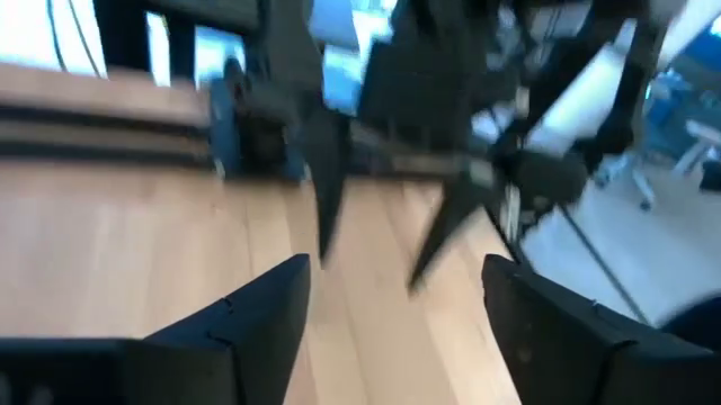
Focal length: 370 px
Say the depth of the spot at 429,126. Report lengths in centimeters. Depth: 20.1 cm.
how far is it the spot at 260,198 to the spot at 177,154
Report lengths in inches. Best guess: 4.3 in.
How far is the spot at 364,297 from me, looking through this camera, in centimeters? It's about 40.7 cm away.
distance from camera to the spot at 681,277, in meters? 2.468 m.
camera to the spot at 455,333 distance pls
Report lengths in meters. That's 0.417 m.
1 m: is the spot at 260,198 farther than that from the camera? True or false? False.
